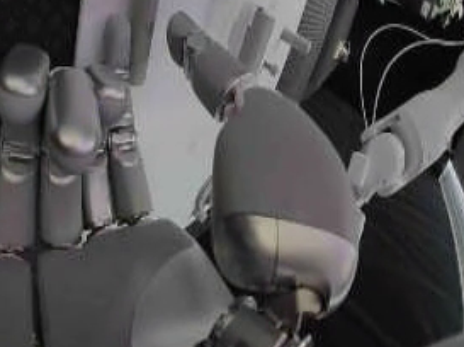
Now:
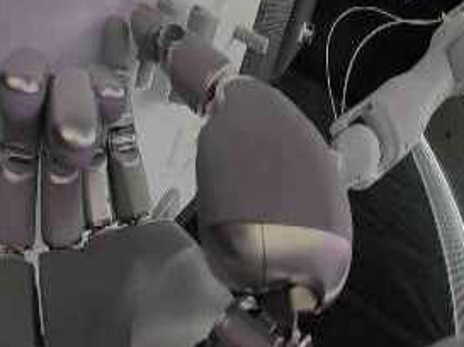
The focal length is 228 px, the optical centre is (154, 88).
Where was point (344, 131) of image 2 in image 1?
[373, 138]
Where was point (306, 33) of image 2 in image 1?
[342, 51]
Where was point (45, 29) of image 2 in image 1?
out of view
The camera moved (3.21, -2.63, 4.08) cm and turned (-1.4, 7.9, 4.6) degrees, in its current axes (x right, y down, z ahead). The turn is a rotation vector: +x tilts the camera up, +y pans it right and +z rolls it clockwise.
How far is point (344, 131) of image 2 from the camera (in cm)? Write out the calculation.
Match in image 1: (373, 138)
Lens distortion: too large to triangulate
Depth by eye ≈ 30.2 cm
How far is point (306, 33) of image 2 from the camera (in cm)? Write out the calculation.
Match in image 1: (342, 51)
Lens distortion: too large to triangulate
Depth by eye ≈ 148.0 cm
